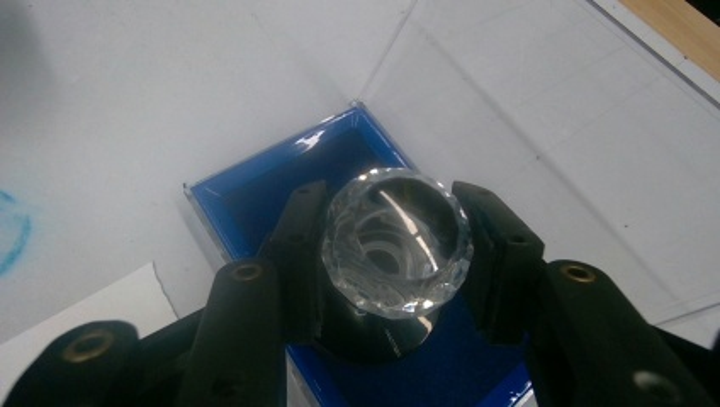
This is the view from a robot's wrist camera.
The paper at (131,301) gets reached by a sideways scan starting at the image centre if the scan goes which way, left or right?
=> left
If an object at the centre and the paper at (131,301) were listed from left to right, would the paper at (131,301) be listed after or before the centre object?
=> before
